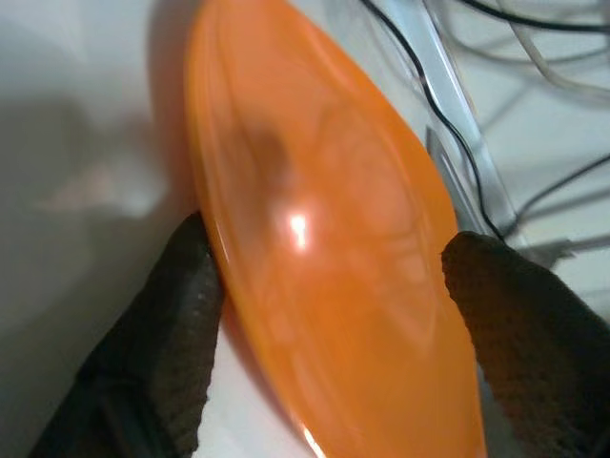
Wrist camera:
(1) what depth is the spot at (423, 281) at
Solution: 21.7 cm
(2) what depth is the spot at (507, 80) at
Solution: 40.7 cm
(3) what depth is the spot at (298, 267) at
Solution: 13.1 cm
